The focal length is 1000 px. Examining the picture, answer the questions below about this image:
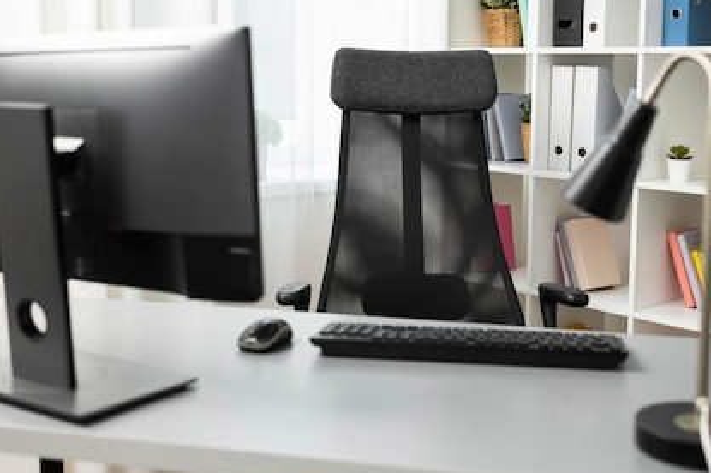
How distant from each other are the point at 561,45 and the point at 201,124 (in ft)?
6.52

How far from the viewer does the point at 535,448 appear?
4.17ft

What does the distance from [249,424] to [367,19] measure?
7.49ft

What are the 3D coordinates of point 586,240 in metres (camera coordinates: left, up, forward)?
(-0.74, -0.01, 3.20)

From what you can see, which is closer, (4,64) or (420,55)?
(4,64)

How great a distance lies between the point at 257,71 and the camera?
3.22 m

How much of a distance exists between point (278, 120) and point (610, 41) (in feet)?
3.56

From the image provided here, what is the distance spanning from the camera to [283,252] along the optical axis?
331 centimetres

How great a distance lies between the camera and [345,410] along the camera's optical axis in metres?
1.41

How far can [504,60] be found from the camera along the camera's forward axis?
3.57 meters

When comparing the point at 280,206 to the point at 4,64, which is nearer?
the point at 4,64

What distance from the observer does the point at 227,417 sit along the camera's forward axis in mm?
1403

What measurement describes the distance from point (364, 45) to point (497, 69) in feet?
1.64

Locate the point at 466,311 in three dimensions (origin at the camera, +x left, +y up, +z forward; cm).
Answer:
(-29, -19, 261)

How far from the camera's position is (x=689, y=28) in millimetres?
2818

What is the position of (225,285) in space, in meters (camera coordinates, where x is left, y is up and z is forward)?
(0.19, -0.07, 1.45)

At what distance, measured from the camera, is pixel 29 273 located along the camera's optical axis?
1.49 meters

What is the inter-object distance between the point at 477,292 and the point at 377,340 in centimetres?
99

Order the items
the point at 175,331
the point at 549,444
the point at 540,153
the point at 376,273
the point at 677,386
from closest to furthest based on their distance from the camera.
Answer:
the point at 549,444, the point at 677,386, the point at 175,331, the point at 376,273, the point at 540,153

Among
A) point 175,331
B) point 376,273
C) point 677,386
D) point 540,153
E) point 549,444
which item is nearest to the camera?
point 549,444

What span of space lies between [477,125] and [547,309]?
0.52m

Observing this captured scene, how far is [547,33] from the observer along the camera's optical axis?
10.4 feet

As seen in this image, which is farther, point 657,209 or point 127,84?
point 657,209
